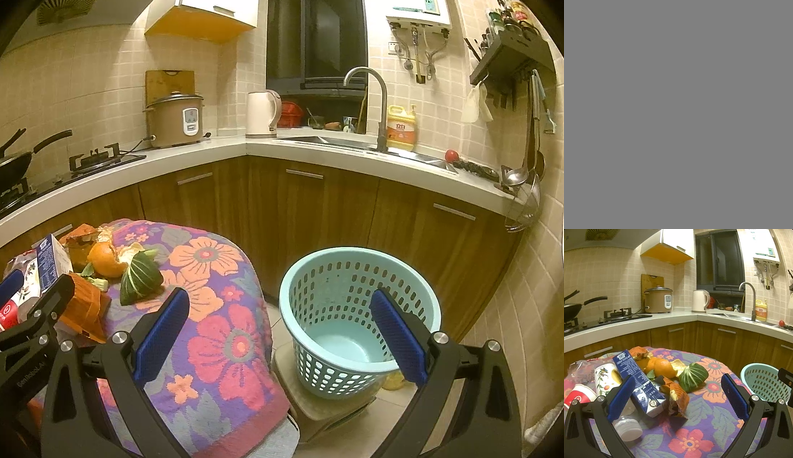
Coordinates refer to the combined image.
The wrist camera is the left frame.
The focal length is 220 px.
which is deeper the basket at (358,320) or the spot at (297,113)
spot at (297,113)
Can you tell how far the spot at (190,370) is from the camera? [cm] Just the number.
16.1
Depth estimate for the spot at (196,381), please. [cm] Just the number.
15.2
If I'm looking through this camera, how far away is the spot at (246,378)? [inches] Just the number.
6.4
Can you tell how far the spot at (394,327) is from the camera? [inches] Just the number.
3.1
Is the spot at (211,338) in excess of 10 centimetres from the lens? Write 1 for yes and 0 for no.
1
